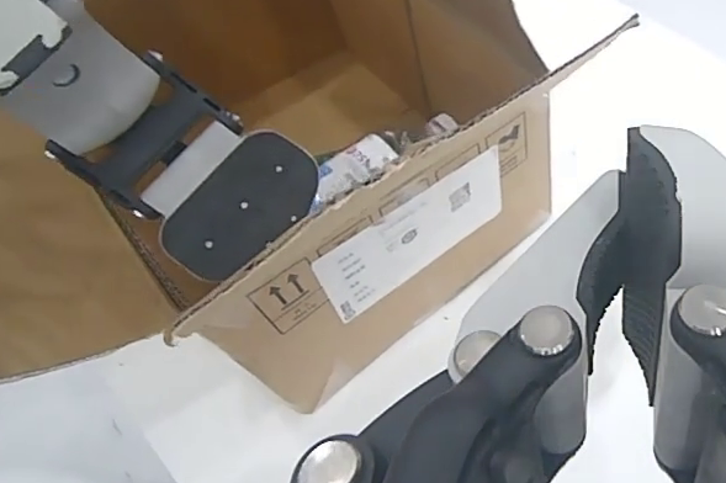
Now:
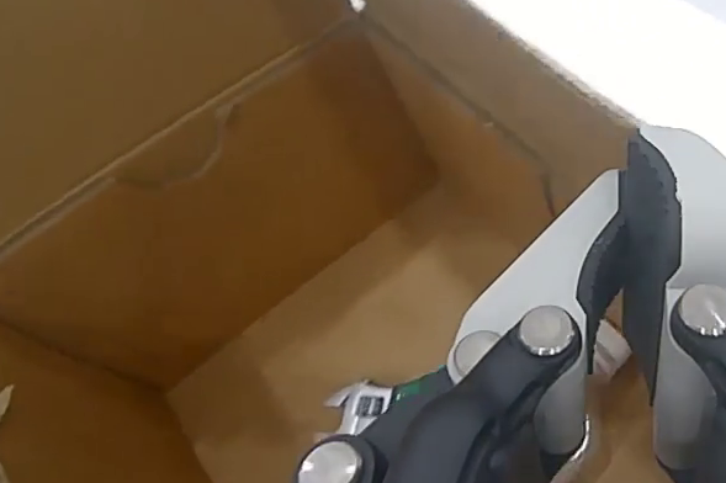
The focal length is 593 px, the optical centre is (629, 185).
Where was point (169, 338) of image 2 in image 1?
hidden
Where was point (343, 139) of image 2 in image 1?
[279, 1]
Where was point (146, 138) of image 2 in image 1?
out of view
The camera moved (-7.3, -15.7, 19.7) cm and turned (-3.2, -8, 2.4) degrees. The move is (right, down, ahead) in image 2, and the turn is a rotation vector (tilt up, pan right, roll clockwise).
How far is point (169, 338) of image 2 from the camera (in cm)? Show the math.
Match in image 1: hidden, so can't triangulate
Depth ≈ 34.0 cm
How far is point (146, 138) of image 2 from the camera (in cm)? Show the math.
Match in image 1: out of view, so can't triangulate
Depth ≈ 27.4 cm
